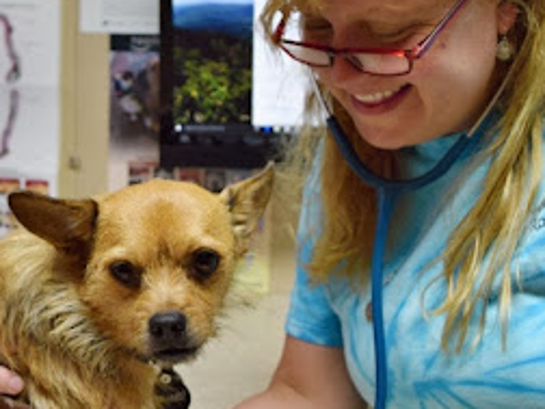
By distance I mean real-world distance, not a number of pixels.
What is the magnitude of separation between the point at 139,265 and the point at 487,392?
387 millimetres

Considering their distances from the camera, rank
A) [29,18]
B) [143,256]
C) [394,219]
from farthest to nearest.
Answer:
[29,18], [394,219], [143,256]

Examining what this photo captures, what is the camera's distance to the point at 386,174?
50.5 inches

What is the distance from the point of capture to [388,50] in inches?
42.3

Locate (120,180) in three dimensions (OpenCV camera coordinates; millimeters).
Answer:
(-302, -47, 2111)

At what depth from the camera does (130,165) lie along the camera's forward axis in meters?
2.11

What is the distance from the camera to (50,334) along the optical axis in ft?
3.43

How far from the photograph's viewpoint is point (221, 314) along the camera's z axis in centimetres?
111

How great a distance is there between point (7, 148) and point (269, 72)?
0.55m

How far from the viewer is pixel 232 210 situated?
115 centimetres

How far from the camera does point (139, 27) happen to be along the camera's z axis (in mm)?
2058

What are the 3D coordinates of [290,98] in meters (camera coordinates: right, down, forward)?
(0.03, -0.20, 2.03)

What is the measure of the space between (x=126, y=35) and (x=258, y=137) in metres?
0.32

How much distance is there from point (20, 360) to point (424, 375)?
1.42 ft

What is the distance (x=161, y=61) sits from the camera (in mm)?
2045

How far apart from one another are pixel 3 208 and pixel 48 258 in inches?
43.4

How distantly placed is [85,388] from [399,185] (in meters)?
0.41

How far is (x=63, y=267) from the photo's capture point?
106 cm

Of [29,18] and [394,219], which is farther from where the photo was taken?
[29,18]

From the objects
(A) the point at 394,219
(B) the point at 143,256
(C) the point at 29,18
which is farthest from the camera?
(C) the point at 29,18

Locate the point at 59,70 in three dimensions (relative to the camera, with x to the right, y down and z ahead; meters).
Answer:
(-0.42, -0.27, 2.09)
